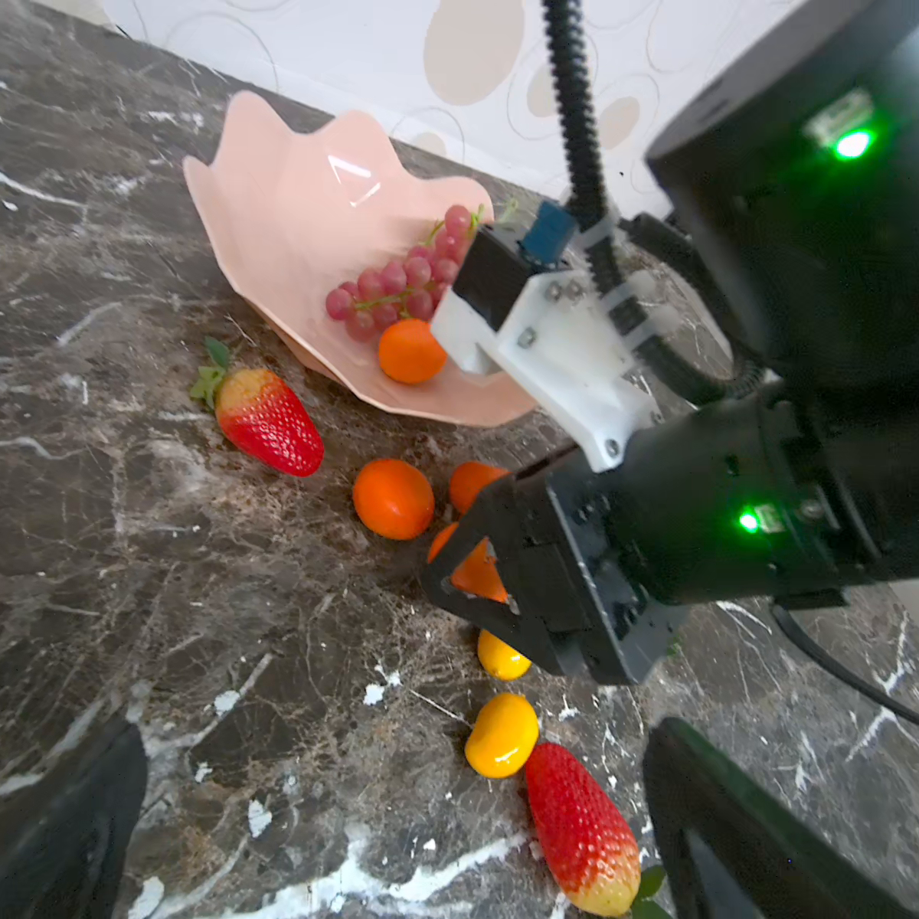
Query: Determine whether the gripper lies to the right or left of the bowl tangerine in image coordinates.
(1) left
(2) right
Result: 1
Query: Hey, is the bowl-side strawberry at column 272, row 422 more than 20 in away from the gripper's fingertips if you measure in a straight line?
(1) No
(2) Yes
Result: 1
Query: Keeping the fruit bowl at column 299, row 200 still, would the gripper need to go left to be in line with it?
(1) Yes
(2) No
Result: 1
